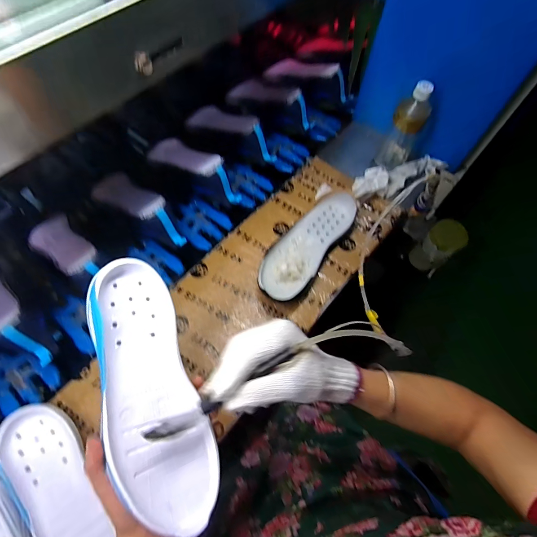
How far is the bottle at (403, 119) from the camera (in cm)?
65.7
